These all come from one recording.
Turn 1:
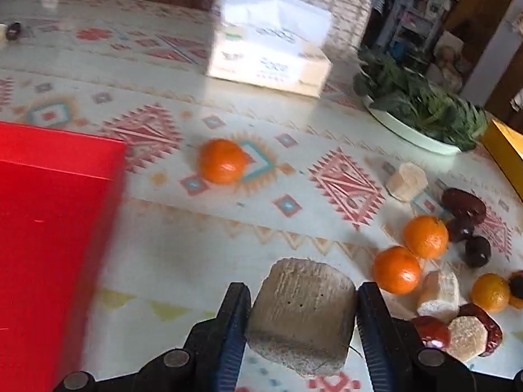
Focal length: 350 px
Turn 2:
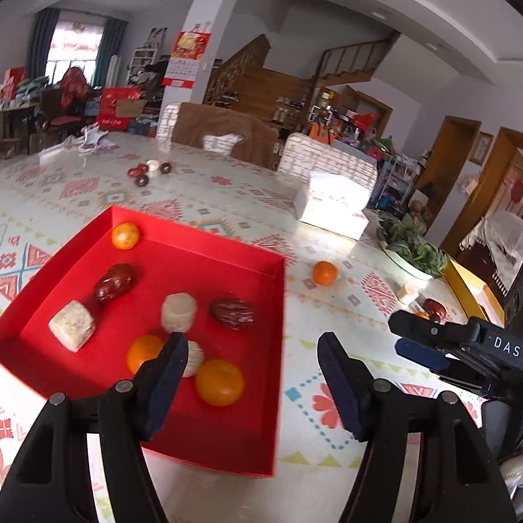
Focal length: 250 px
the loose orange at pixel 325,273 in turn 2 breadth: 3.6 cm
